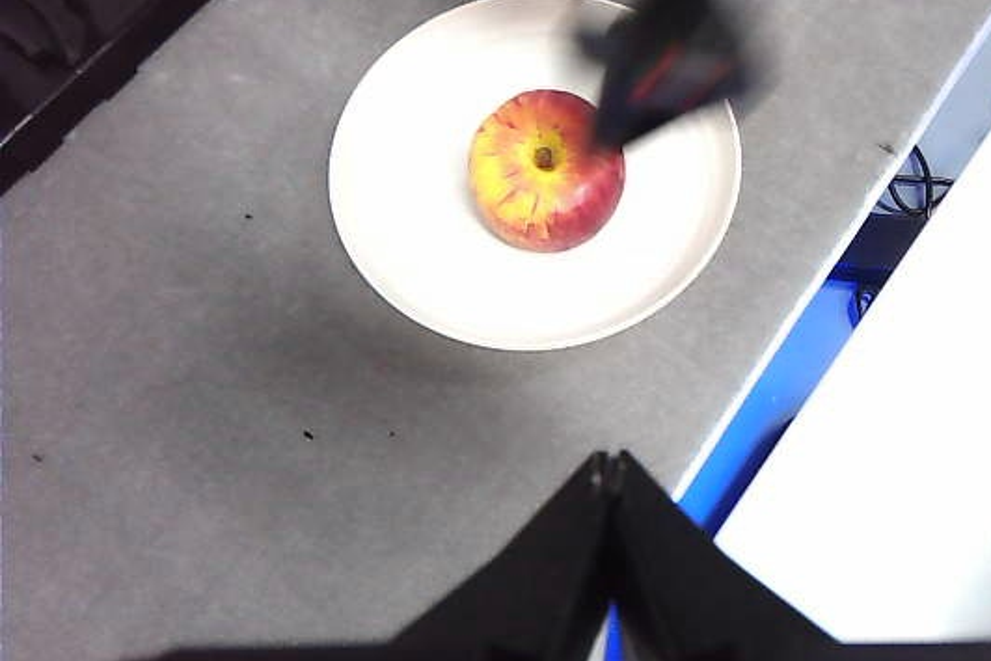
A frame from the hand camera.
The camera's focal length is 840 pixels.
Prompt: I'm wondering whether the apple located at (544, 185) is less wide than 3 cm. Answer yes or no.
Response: No.

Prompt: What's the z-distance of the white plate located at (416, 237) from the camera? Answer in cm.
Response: 41.4

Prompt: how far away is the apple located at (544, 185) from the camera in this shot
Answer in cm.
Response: 38.9

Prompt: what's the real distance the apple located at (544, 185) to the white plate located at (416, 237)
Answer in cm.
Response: 7.3

